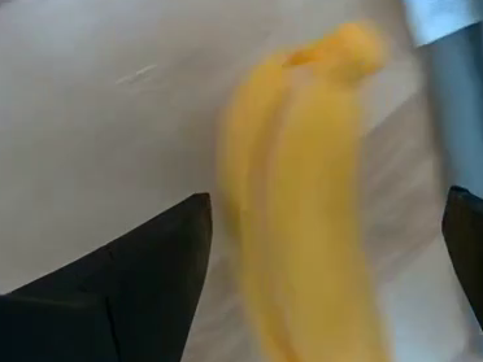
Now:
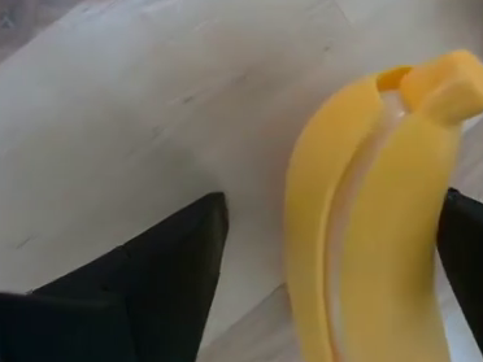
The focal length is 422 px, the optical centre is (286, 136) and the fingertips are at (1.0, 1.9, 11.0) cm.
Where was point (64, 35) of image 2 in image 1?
[12, 18]
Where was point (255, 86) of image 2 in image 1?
[198, 66]
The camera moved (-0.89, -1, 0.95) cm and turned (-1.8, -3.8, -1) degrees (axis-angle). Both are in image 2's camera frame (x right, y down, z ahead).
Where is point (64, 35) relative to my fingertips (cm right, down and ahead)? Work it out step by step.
Match in image 1: (12, 18)
Lens distortion: small
With the camera's turn undone = (12, 18) rotated by (1.8, 3.8, 1) degrees = (50, 4)
Disparity in y = 4 - 35 = -31 px
Pixels from centre = 4 - 136 = -132 px
Depth = (focal length * move down - pixels from centre * move ahead) / disparity = (422 * (-1) - (-132) * 0.95) / (-31) = (-422 - (-125.4)) / (-31) = -296.6 / (-31) = 9.6 cm
Right of the camera = (x - centre x) * depth / focal length = (64 - 286) * 9.6 / 422 = -5.1 cm
Down from the camera = (y - centre y) * depth / focal length = (35 - 136) * 9.6 / 422 = -2.3 cm
From the fingertips = (right, down, depth) - fingertips = (-5.1, -2.3, 9.6) - (1.0, 1.9, 11.0) = (-6.1, -4.2, -1.4) cm
Would the fingertips close on that exact spot? no
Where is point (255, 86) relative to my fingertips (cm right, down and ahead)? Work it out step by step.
Match in image 1: (198, 66)
Lens distortion: small
With the camera's turn undone = (198, 66) rotated by (1.8, 3.8, 1) degrees = (228, 52)
Disparity in y = 52 - 86 = -34 px
Pixels from centre = 52 - 136 = -84 px
Depth = (focal length * move down - pixels from centre * move ahead) / disparity = (422 * (-1) - (-84) * 0.95) / (-34) = (-422 - (-79.8)) / (-34) = -342.2 / (-34) = 10.1 cm
Right of the camera = (x - centre x) * depth / focal length = (255 - 286) * 10.1 / 422 = -0.7 cm
Down from the camera = (y - centre y) * depth / focal length = (86 - 136) * 10.1 / 422 = -1.2 cm
From the fingertips = (right, down, depth) - fingertips = (-0.7, -1.2, 10.1) - (1.0, 1.9, 11.0) = (-1.7, -3.1, -0.9) cm
Would the fingertips close on that exact spot? no
